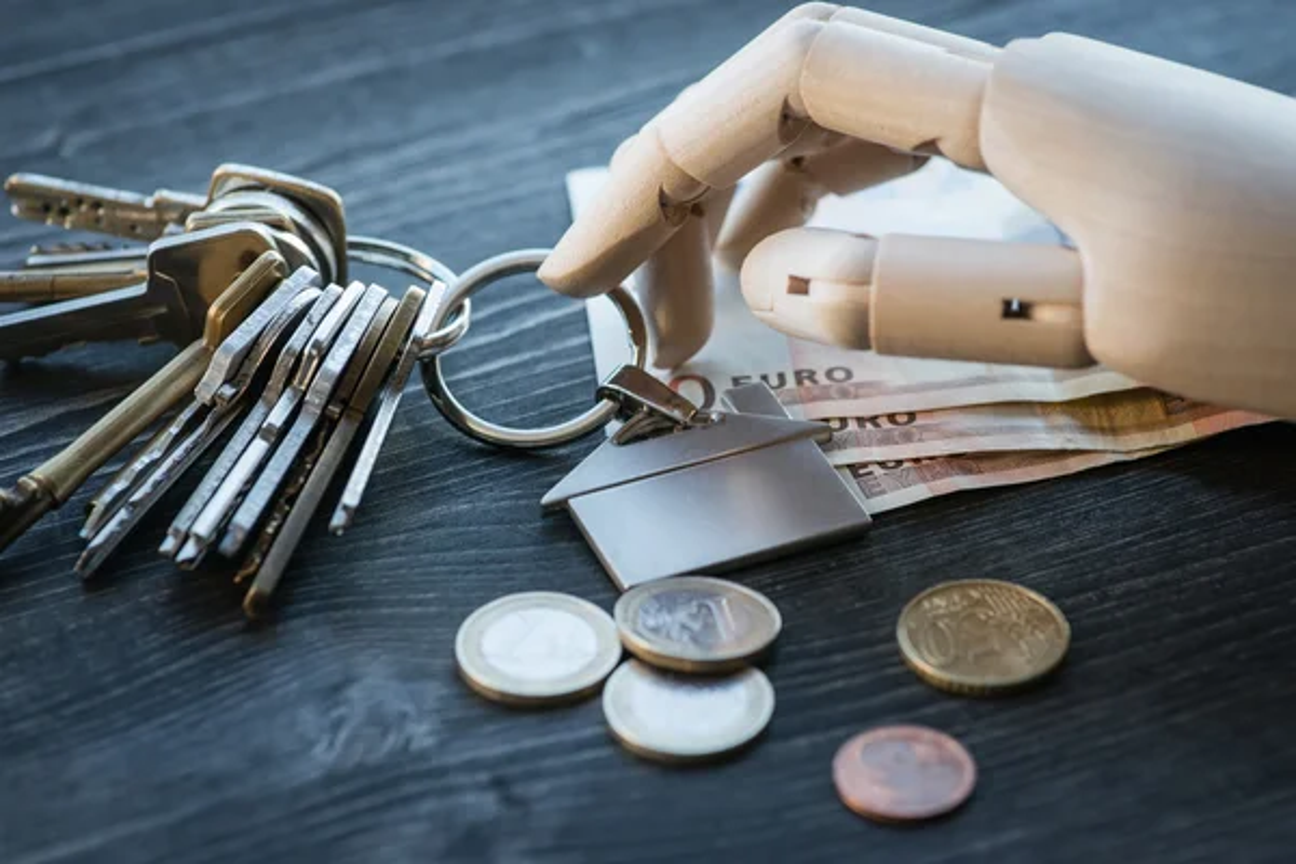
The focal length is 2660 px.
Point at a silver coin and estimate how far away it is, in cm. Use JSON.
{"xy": [685, 711], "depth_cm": 36.5}
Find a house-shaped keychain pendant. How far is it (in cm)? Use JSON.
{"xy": [703, 484], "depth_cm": 40.4}
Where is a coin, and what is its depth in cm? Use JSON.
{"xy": [981, 636], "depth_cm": 37.5}
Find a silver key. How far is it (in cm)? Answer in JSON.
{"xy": [331, 452], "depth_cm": 40.0}
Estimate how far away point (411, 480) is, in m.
0.417
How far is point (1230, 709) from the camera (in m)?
0.364
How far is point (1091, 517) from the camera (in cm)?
40.0
